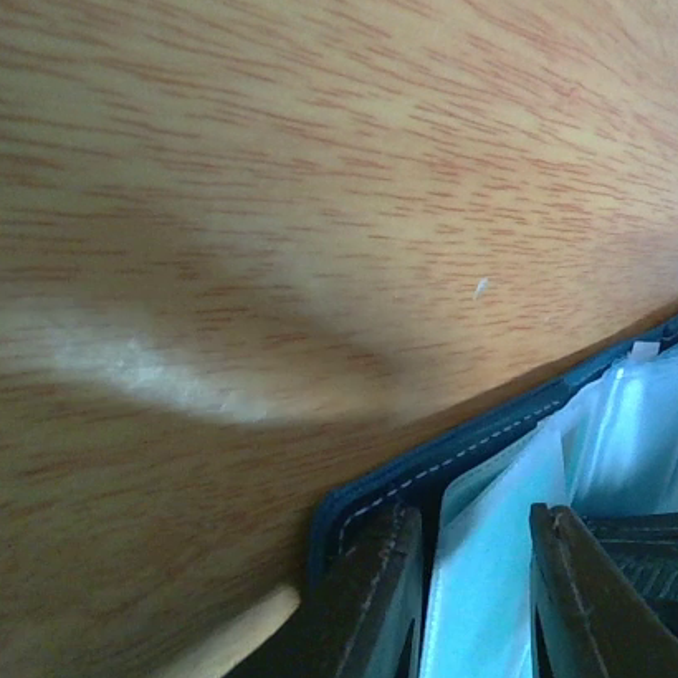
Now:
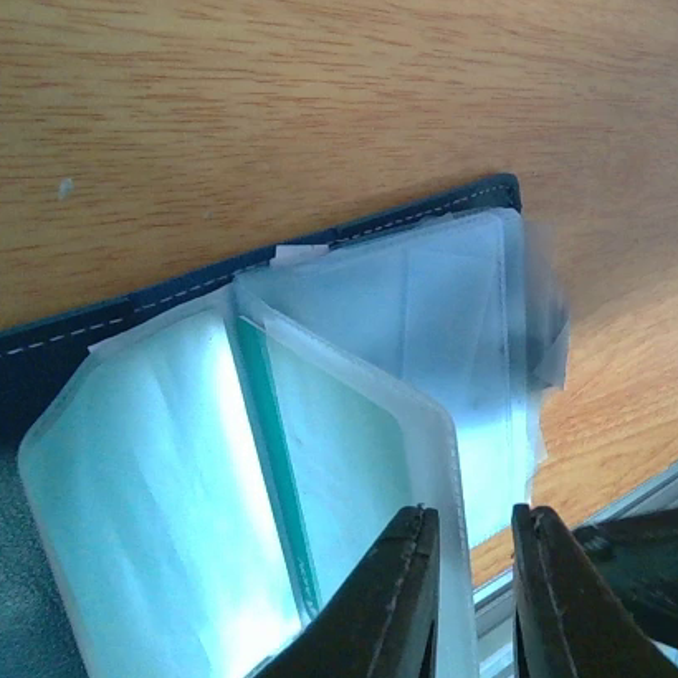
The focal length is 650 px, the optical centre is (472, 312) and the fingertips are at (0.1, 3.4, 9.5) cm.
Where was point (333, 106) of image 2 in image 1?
[643, 225]
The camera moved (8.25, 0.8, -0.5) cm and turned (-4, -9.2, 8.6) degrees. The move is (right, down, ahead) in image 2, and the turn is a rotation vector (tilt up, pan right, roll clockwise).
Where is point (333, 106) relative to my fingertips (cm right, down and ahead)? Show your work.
Same point in image 1: (643, 225)
Lens distortion: small
With the camera's turn undone = (643, 225) rotated by (4, 9.2, -8.6) degrees = (743, 137)
Disparity in x = 743 - 333 = 410 px
Pixels from centre = 743 - 472 = 271 px
Depth = (focal length * move right - pixels from centre * move ahead) / disparity = (650 * 8.25 - 271 * (-0.5)) / 410 = (5362.5 - (-135.5)) / 410 = 5498 / 410 = 13.4 cm
Right of the camera = (x - centre x) * depth / focal length = (333 - 472) * 13.4 / 650 = -2.9 cm
Down from the camera = (y - centre y) * depth / focal length = (106 - 312) * 13.4 / 650 = -4.2 cm
Offset = (right, down, depth) - fingertips = (-2.9, -4.2, 13.4) - (0.1, 3.4, 9.5) = (-3.0, -7.6, 3.9) cm
Between the fingers? no
